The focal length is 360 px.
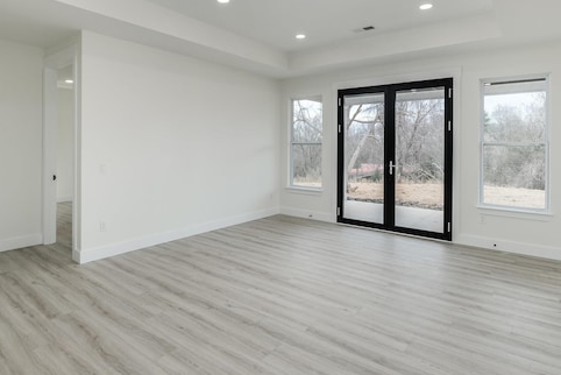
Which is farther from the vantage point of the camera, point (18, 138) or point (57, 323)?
point (18, 138)

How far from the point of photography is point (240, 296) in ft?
11.1

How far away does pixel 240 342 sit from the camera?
260cm

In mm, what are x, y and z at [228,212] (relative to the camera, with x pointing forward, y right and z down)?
(6305, -921, 435)

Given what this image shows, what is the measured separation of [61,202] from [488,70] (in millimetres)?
9060

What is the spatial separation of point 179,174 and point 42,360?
3.32 m

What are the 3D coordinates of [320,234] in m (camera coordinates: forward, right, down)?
(5.80, 0.64, 0.75)

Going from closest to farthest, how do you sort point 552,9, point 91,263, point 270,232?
point 552,9 < point 91,263 < point 270,232

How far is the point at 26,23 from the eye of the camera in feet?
12.5

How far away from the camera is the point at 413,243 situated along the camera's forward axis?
5262mm

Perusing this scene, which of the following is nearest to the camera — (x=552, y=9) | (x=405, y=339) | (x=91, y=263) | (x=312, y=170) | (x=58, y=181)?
(x=405, y=339)

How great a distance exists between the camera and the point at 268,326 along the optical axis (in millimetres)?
2838

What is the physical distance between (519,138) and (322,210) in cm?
332

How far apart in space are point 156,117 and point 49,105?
4.94 ft

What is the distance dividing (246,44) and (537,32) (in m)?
3.75

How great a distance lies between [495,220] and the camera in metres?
5.05

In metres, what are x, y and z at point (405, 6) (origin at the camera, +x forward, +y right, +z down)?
(4.14, 1.47, -2.13)

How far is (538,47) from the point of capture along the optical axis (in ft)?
15.1

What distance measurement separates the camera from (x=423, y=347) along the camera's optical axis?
2.57 meters

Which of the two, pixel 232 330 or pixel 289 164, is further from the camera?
pixel 289 164

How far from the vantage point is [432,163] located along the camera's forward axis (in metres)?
5.56

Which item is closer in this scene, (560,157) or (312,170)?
(560,157)

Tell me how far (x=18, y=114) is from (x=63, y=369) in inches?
153
